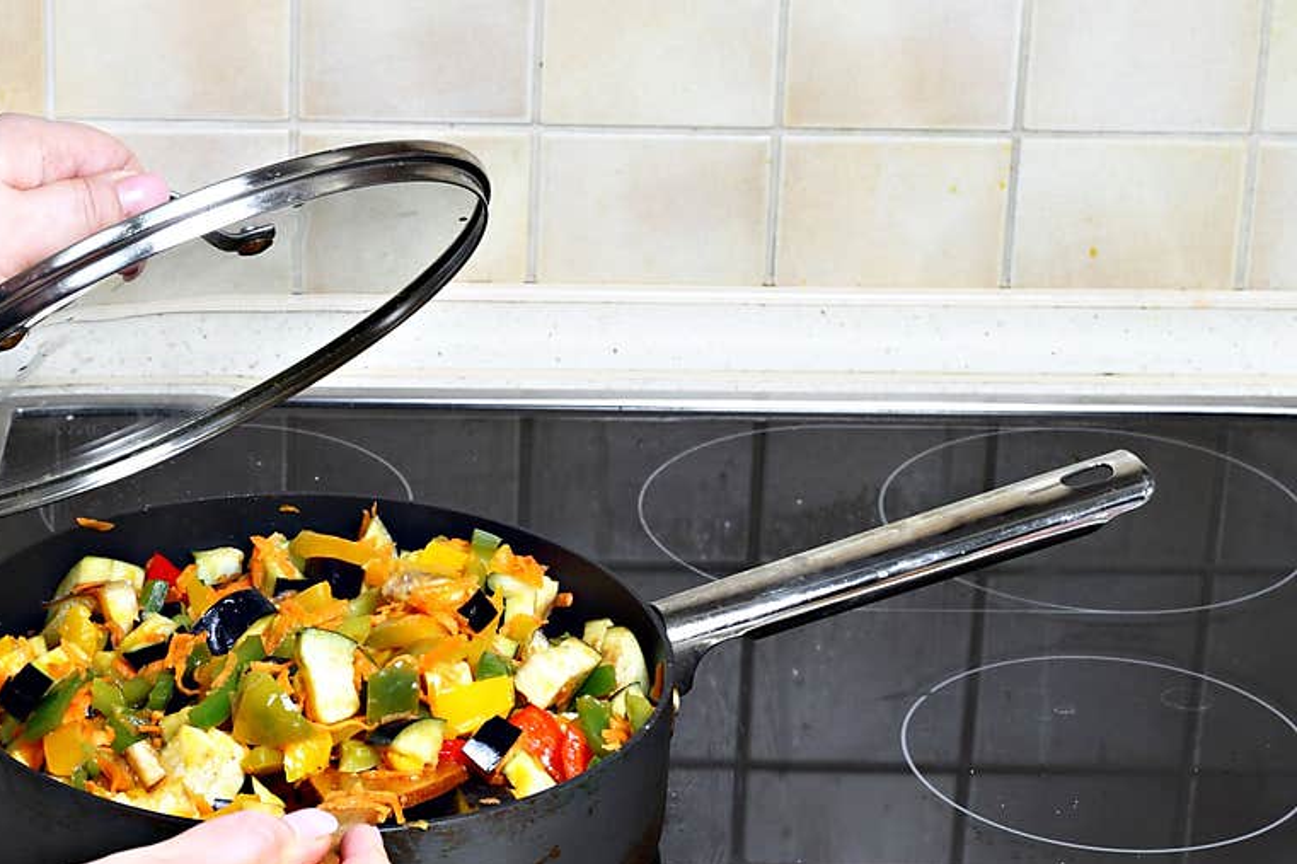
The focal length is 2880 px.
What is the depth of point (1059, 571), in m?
1.291
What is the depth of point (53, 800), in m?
0.948
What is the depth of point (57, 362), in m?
1.007
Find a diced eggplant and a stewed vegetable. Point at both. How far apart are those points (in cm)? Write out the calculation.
Diced eggplant: pixel (328, 675), depth ~ 103.7 cm
Stewed vegetable: pixel (307, 679), depth ~ 103.5 cm
Difference across the image ~ 0.7 cm
Depth difference = 103.7 - 103.5 = 0.2 cm
Total distance = sqrt(difference across the image**2 + depth difference**2) = sqrt(0.7**2 + 0.2**2) = 0.7 cm
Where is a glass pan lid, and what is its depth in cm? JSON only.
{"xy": [159, 331], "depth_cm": 103.3}
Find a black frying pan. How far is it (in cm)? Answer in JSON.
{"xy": [512, 844], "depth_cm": 95.9}
